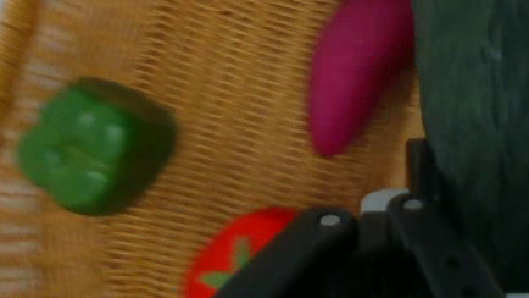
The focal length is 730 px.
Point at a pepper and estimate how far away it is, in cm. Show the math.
Position in the image: (94, 145)
Edge pixels: (56, 203), (137, 91)
Apparent size = √((137 − 56)² + (203 − 91)²) = 138 px
Actual size ≈ 7.8 cm
Distance from the camera = focal length × actual size ÷ apparent size = 730 × 7.8 ÷ 138 = 41.3 cm
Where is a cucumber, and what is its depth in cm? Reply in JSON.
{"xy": [480, 36], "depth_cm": 16.0}
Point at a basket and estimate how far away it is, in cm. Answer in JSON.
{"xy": [165, 10], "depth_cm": 47.1}
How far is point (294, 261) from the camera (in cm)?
12.8
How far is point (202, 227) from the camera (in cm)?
43.1
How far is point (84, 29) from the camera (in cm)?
46.2
